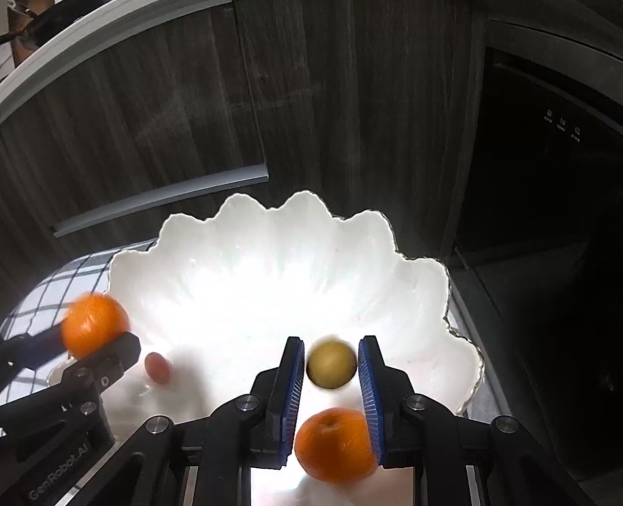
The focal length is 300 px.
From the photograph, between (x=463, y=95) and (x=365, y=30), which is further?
(x=463, y=95)

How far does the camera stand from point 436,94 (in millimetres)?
469

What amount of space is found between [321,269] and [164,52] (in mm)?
445

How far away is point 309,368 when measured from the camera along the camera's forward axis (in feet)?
0.36

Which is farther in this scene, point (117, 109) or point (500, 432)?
point (117, 109)

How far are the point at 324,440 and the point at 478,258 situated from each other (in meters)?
0.58

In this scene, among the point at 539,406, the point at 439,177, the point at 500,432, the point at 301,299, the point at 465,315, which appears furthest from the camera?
the point at 465,315

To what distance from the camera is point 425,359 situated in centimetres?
15.9

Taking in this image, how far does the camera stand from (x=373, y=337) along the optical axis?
116 mm

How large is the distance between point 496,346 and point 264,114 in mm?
652

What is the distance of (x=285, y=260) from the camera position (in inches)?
10.05

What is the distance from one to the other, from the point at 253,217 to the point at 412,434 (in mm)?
221

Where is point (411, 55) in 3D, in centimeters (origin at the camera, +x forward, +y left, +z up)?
(41.6, -16.4, 34.2)

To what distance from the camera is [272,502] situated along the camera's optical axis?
136mm

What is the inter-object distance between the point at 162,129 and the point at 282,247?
39.5 cm

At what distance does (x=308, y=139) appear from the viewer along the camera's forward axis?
1.715ft

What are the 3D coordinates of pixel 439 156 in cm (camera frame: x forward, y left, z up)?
(56.4, -26.2, 20.4)

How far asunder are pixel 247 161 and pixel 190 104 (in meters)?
0.16

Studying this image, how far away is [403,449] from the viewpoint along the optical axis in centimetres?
6.2

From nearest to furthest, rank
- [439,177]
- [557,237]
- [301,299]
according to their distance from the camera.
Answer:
[301,299], [557,237], [439,177]

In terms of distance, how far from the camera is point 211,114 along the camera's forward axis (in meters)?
0.47

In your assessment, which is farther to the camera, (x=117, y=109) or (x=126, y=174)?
(x=126, y=174)

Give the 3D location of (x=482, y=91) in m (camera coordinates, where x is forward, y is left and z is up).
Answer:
(0.414, -0.294, 0.289)
